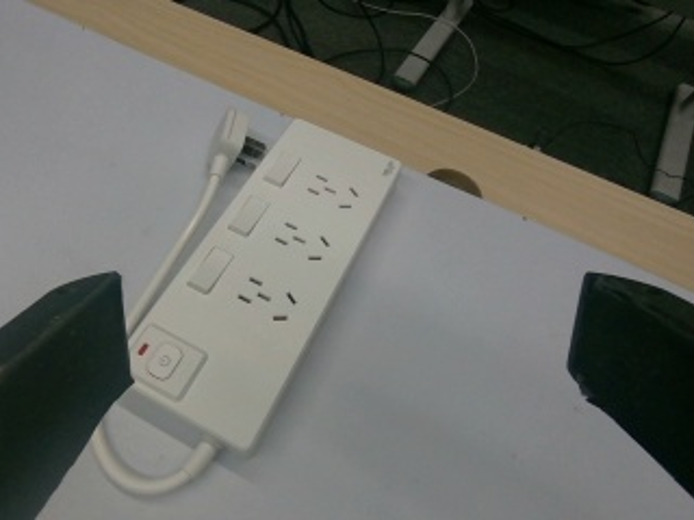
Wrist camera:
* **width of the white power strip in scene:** 85 millimetres
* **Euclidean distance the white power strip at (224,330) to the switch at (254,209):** 83 millimetres
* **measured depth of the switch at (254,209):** 299 millimetres
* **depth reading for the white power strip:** 258 millimetres
